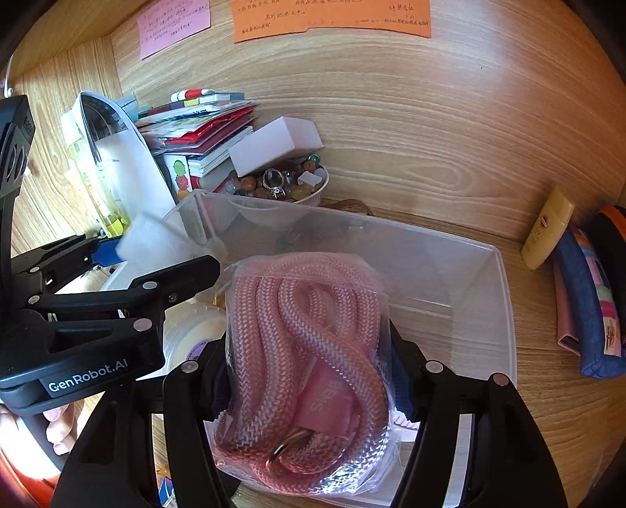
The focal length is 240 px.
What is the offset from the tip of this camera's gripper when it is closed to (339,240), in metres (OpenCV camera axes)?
(0.021, -0.051, 0.052)

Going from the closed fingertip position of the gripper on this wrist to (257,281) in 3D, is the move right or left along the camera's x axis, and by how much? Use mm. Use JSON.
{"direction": "left", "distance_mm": 25}

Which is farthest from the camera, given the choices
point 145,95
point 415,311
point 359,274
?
point 145,95

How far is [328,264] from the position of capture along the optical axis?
0.116 meters

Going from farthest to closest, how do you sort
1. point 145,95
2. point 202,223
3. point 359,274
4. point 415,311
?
point 145,95
point 202,223
point 415,311
point 359,274

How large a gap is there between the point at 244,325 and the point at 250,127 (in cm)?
24.0

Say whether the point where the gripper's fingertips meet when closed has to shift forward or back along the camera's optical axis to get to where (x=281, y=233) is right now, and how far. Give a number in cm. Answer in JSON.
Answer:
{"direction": "forward", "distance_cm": 7.3}

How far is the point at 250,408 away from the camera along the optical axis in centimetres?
6.7

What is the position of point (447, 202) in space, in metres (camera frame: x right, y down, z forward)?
(0.164, -0.068, 0.247)

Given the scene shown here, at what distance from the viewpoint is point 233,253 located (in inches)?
9.65

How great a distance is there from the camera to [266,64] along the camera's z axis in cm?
20.0

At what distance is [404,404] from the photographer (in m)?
0.064

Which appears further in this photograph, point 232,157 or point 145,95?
point 145,95

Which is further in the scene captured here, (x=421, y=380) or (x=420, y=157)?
(x=420, y=157)

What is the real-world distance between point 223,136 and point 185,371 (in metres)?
0.217

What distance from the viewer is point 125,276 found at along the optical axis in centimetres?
14.0

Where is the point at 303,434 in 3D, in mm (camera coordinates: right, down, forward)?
(-2, 58, 65)

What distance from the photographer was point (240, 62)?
0.203 m

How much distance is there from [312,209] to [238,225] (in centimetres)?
8.1

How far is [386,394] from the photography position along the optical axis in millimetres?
73

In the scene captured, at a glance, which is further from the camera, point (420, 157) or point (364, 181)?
point (364, 181)

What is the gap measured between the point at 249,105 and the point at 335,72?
0.103 meters

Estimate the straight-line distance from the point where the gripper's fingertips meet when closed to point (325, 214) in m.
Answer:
0.079

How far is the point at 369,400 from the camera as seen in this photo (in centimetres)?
7.1

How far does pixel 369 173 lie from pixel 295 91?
12.7cm

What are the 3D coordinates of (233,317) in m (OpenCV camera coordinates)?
(-0.031, 0.024, 0.094)

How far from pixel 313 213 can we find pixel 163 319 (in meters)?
0.121
